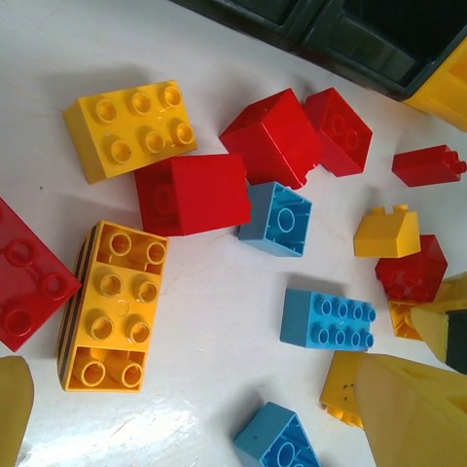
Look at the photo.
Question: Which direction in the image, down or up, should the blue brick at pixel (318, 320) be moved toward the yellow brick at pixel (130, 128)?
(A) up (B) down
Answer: (A)

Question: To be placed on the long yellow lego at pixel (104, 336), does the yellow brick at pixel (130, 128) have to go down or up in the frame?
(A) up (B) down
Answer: (B)

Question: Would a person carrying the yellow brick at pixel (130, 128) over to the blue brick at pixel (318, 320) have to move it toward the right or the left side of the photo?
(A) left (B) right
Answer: (B)

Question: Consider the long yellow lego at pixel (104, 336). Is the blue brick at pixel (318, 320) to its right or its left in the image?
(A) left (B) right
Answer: (B)

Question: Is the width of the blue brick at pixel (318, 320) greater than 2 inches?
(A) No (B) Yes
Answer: (A)

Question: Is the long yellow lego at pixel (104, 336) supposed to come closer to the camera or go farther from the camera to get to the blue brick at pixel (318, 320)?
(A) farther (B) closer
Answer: (A)

